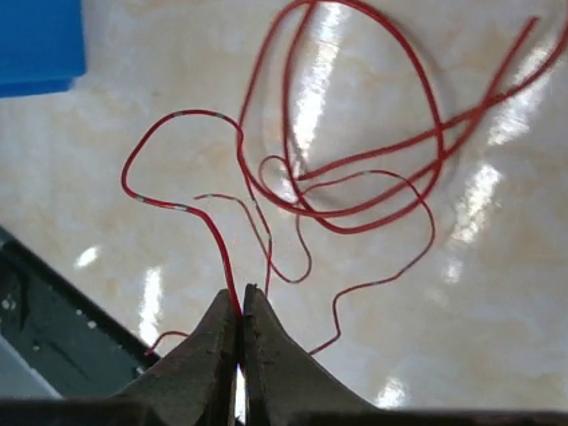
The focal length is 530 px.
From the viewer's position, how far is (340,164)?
10.75 inches

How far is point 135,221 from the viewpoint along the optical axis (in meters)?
0.380

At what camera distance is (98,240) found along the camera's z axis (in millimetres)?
413

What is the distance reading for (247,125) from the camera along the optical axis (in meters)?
0.301

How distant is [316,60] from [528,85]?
9.9cm

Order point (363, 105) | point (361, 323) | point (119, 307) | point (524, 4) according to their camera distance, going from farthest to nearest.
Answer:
point (119, 307) → point (361, 323) → point (363, 105) → point (524, 4)

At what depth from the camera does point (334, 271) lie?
29.1 cm

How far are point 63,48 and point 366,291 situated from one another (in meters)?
0.256

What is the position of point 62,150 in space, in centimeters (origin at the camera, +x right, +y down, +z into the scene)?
(-17.8, -5.0, 41.2)

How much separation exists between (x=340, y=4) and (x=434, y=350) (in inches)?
6.93

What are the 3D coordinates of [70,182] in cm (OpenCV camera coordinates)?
(-17.3, -2.4, 41.7)

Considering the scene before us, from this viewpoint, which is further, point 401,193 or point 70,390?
point 70,390

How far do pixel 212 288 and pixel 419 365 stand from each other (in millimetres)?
144

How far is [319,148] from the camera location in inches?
10.93

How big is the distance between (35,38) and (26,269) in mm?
246

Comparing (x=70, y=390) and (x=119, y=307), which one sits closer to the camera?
(x=119, y=307)

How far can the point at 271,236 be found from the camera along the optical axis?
31.1 cm

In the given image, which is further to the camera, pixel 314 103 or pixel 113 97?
pixel 113 97

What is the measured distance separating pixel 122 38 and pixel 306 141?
153 mm

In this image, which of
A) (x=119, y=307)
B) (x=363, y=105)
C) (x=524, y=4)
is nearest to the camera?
(x=524, y=4)

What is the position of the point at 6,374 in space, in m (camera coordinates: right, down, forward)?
(-0.318, 0.185, 0.575)

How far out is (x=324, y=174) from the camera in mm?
280

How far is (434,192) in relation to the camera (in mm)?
249
